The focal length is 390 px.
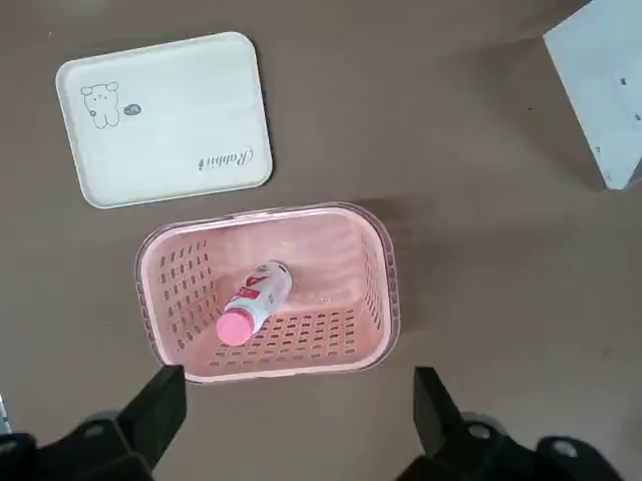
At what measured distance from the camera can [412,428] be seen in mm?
650

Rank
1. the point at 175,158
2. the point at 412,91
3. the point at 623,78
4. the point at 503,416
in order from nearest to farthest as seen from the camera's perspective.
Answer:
the point at 623,78 < the point at 412,91 < the point at 175,158 < the point at 503,416

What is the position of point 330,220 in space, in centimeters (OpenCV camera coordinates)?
(1.2, -3.8, 59.3)

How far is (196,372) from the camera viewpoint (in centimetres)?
47.8

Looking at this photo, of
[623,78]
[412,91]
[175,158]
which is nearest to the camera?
[623,78]

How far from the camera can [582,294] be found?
0.588 metres

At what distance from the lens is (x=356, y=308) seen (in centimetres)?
59.1

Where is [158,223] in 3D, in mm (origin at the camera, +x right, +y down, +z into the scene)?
(-260, -35, 617)

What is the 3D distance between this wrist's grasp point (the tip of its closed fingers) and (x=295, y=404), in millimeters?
547

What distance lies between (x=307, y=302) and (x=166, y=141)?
32.9 cm

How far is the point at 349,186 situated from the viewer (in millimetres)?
585

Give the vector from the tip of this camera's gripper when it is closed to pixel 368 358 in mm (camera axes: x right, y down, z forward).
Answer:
(62, 80, 296)

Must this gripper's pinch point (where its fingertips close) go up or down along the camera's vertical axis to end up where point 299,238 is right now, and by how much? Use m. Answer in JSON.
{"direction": "up", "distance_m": 0.061}

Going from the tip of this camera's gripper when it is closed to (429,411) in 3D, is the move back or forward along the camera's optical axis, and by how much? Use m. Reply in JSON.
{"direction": "back", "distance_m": 0.041}

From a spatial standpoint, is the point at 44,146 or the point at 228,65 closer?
the point at 228,65

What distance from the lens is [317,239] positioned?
0.601 meters

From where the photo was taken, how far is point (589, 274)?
582 mm

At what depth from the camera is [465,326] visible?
2.004 ft

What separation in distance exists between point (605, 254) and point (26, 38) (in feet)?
3.030

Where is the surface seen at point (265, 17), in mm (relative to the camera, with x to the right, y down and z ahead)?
(-82, -326, 550)

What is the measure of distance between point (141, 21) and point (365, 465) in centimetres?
79.2

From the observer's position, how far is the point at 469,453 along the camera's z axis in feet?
0.287

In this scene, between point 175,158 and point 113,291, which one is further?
point 113,291

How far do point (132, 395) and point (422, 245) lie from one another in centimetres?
55.8

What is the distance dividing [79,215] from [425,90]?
57.1 centimetres

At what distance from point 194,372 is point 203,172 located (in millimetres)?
294

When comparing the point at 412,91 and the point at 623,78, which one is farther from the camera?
the point at 412,91
